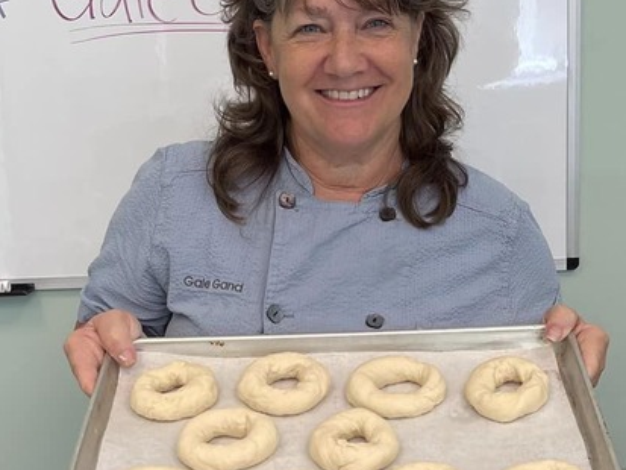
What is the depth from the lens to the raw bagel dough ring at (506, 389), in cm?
135.3
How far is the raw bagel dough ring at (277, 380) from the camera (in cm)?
139.5
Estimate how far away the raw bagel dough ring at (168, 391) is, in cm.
138.9
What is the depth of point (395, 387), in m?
1.384
